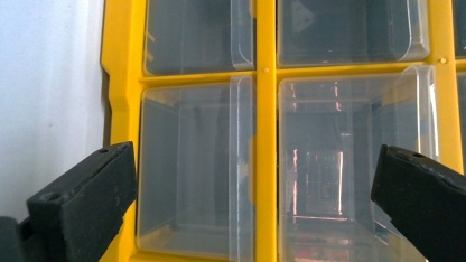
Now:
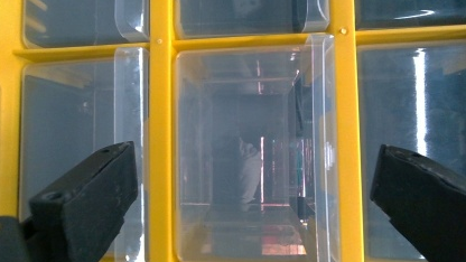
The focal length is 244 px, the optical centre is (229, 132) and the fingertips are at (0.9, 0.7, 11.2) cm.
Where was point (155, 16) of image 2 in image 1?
[261, 48]
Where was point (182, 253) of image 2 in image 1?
[284, 261]
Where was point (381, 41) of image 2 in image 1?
out of view
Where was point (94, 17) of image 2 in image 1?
[200, 49]
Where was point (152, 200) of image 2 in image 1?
[260, 211]
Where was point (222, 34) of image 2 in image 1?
[321, 63]
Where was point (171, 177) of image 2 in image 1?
[276, 190]
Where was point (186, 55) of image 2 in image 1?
[288, 82]
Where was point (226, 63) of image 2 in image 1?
[323, 88]
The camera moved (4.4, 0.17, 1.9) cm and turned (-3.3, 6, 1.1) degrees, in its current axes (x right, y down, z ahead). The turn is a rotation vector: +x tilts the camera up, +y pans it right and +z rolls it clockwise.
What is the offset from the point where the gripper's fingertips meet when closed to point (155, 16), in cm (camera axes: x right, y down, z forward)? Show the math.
In image 1: (261, 48)
Lens distortion: small
Without the rotation = (261, 48) rotated by (3.3, -6, -1.1) degrees = (234, 32)
Parallax in x = 234 - 155 = 79 px
Pixels from centre = 234 - 229 = 5 px
Depth = (focal length * move right - pixels from centre * move ahead) / parallax = (244 * 4.4 - 5 * 1.9) / 79 = (1073.6 - 9.5) / 79 = 1064.1 / 79 = 13.5 cm
Right of the camera = (x - centre x) * depth / focal length = (155 - 229) * 13.5 / 244 = -4.1 cm
Down from the camera = (y - centre y) * depth / focal length = (16 - 132) * 13.5 / 244 = -6.4 cm
Offset = (right, down, depth) - fingertips = (-4.1, -6.4, 13.5) - (0.9, 0.7, 11.2) = (-5.0, -7.1, 2.3) cm
Between the fingers? no
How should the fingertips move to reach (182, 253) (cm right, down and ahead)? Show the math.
In image 1: (284, 261)
Lens distortion: small
Without the rotation = (284, 261) rotated by (3.3, -6, -1.1) degrees = (259, 241)
Parallax in x = 259 - 182 = 77 px
Pixels from centre = 259 - 229 = 30 px
Depth = (focal length * move right - pixels from centre * move ahead) / parallax = (244 * 4.4 - 30 * 1.9) / 77 = (1073.6 - 57) / 77 = 1016.6 / 77 = 13.2 cm
Right of the camera = (x - centre x) * depth / focal length = (182 - 229) * 13.2 / 244 = -2.5 cm
Down from the camera = (y - centre y) * depth / focal length = (253 - 132) * 13.2 / 244 = 6.5 cm
Offset = (right, down, depth) - fingertips = (-2.5, 6.5, 13.2) - (0.9, 0.7, 11.2) = (-3.4, 5.8, 2.0) cm
Between the fingers? no
